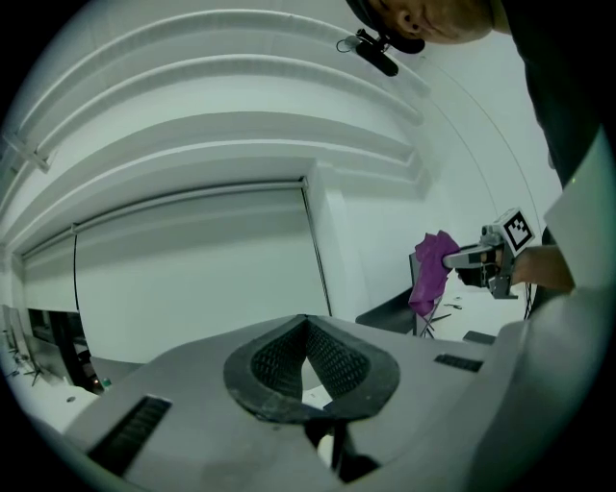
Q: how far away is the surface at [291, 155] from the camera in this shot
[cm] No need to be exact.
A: About 67 centimeters.
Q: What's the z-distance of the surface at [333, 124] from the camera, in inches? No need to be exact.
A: About 28 inches.
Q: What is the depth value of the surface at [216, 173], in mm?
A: About 619 millimeters.
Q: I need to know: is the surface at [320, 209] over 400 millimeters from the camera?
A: Yep.
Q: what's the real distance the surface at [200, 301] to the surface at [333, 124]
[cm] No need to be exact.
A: About 121 centimeters.
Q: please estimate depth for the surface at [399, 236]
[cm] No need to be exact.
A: About 82 centimeters.
